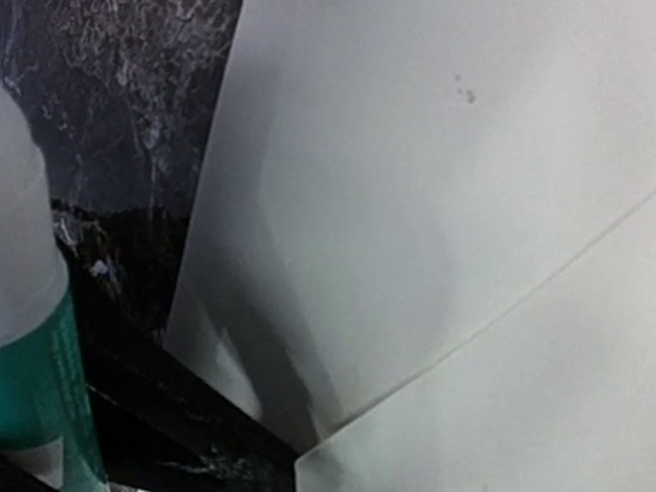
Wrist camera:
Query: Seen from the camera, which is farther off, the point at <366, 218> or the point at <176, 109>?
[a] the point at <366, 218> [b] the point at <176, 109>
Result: b
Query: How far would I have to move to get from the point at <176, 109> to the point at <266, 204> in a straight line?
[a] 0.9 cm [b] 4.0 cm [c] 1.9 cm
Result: b
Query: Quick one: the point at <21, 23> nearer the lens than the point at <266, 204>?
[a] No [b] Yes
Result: a
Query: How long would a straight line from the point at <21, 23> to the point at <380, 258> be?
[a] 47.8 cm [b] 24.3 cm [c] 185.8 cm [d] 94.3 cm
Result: b
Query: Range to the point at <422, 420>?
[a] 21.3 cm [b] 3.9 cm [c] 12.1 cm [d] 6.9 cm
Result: d
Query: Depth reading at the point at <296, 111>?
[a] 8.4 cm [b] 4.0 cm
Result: a
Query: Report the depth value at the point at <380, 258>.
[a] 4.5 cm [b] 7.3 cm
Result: b
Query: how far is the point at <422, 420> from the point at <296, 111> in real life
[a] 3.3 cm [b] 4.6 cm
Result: b
